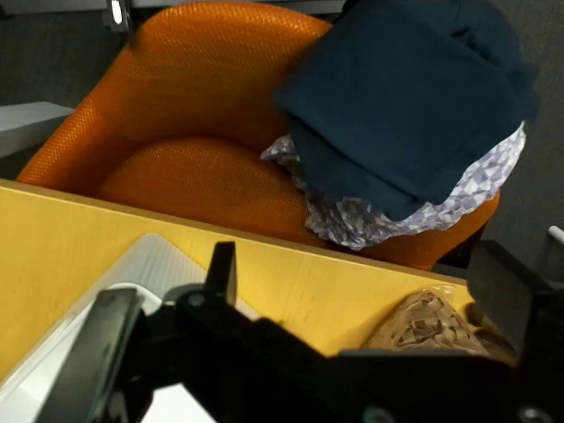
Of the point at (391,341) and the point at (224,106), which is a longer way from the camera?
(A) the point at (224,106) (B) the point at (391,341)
A
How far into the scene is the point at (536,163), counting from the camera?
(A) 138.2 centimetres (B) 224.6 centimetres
A
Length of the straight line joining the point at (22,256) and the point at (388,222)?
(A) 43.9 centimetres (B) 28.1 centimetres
A
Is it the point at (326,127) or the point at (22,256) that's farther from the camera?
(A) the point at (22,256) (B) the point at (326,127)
A
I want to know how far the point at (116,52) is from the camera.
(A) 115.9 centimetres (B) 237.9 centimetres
A
